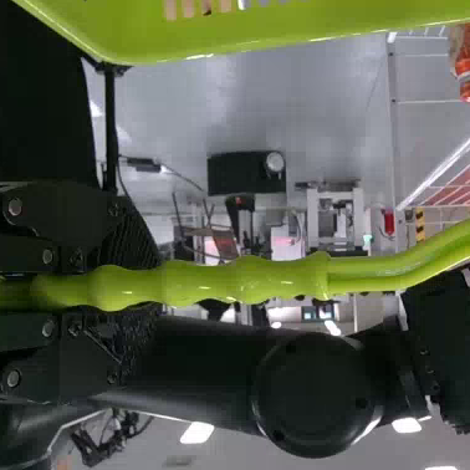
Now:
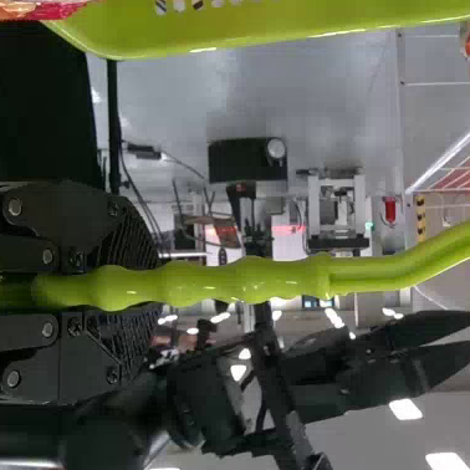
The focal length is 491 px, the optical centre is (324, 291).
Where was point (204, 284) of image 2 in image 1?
moved
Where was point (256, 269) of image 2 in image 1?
moved
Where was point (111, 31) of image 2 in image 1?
moved
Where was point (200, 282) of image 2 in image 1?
moved
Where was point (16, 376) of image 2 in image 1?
on the gripper
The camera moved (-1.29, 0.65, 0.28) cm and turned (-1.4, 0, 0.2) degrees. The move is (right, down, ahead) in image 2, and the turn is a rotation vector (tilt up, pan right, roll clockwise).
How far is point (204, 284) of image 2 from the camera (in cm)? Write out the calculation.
Match in image 1: it moved, so can't triangulate
Estimated depth ≈ 15.2 cm
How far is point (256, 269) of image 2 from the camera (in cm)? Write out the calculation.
Match in image 1: it moved, so can't triangulate
Estimated depth ≈ 15.6 cm
